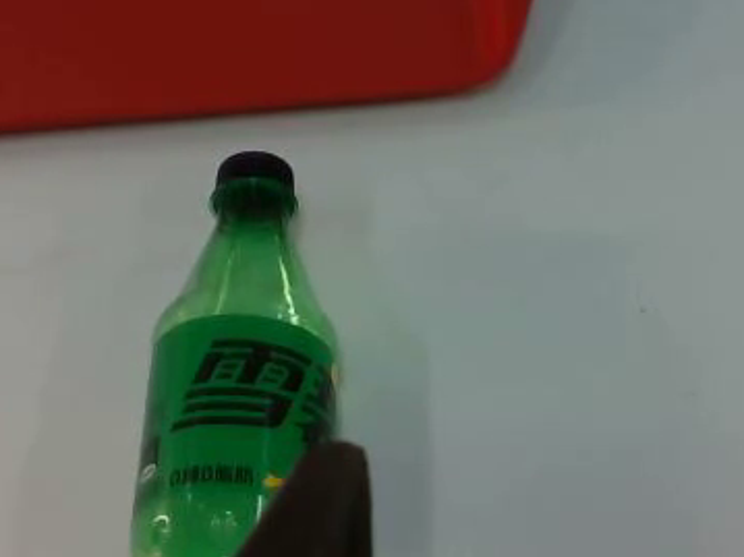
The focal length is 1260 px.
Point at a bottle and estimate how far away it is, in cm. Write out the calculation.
Pixel: (241, 400)
Edges: (147, 392), (335, 415)
Apparent span = √((335 − 147)² + (415 − 392)²) = 189 px
True span ≈ 5.8 cm
Distance = focal length × true span / apparent span = 1260 × 5.8 / 189 = 38.7 cm
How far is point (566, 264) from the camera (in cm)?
47.2
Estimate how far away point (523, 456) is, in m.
0.42
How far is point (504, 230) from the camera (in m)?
0.48
